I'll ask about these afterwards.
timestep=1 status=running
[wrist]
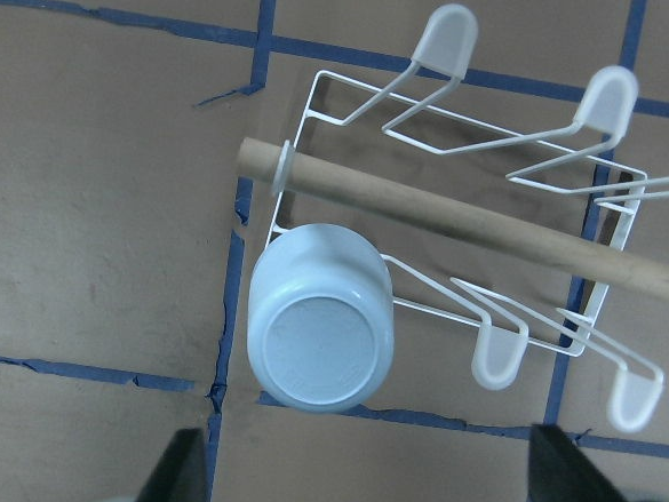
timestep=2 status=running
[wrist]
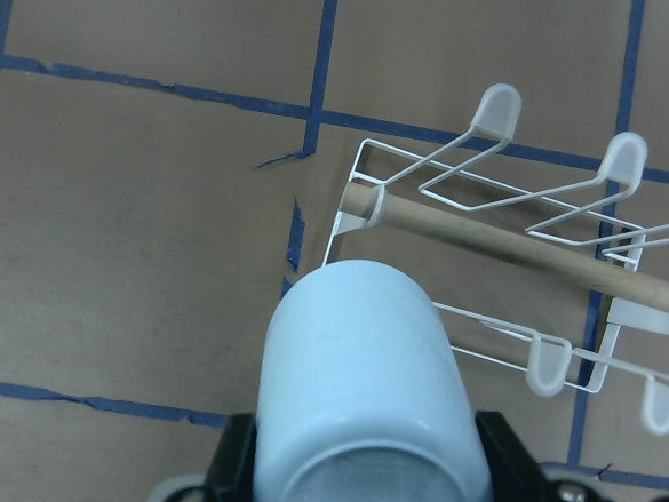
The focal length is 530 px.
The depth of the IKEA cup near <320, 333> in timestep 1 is 0.20m.
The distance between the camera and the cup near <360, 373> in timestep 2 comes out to 0.13m.
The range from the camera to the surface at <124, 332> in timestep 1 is 0.36m.
